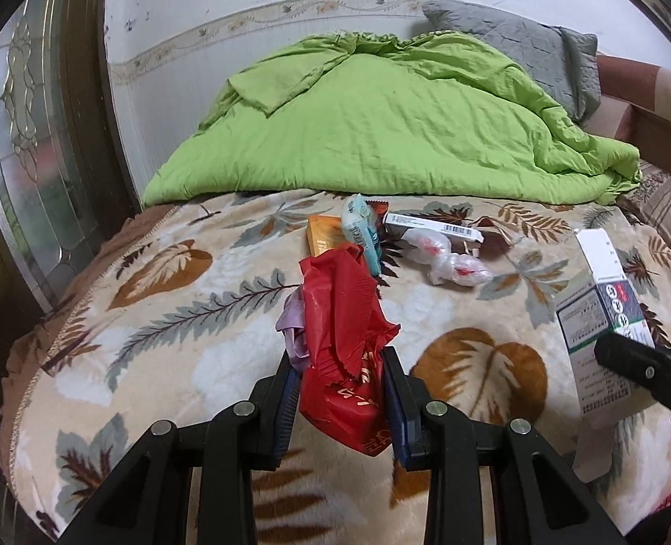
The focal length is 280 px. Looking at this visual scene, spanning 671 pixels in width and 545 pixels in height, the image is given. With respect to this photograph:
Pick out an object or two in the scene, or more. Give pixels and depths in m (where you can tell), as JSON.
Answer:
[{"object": "crumpled red wrapper", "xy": [343, 325], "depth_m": 0.093}, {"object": "orange box", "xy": [324, 240], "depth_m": 0.302}, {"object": "teal packet", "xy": [363, 233], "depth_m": 0.269}, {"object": "grey pillow", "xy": [522, 41]}, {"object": "white barcode box", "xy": [434, 226], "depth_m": 0.304}, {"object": "green quilt", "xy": [388, 128], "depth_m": 0.518}]

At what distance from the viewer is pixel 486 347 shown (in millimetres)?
210

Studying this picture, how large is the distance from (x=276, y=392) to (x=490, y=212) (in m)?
0.471

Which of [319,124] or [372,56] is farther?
[372,56]

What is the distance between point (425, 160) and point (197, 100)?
0.818 m

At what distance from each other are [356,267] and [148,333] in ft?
0.862

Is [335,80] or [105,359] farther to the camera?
[335,80]

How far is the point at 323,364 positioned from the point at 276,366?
13.4 centimetres

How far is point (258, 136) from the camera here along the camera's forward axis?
0.513 m

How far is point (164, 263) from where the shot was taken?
13.41 inches

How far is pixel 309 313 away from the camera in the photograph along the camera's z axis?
0.092 metres

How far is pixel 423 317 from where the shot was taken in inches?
9.82

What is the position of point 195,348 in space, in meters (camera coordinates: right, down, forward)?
(-0.129, 0.069, 0.229)

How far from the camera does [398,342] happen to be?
22.5cm

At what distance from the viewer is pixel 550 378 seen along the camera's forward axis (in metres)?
0.167

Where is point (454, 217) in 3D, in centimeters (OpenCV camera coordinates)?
(19.0, -9.0, 41.8)

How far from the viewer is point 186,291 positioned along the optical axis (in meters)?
0.306

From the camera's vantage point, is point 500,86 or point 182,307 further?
point 500,86
